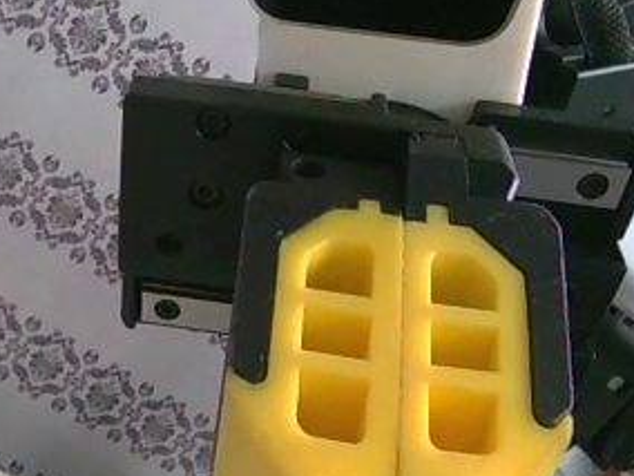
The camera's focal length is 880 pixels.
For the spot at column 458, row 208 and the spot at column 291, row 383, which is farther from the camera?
the spot at column 458, row 208

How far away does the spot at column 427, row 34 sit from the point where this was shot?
15.5 centimetres

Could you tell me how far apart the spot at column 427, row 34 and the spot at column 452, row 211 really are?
3.1 centimetres

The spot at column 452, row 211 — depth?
14.9 centimetres

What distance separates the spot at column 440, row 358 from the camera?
13.8 centimetres

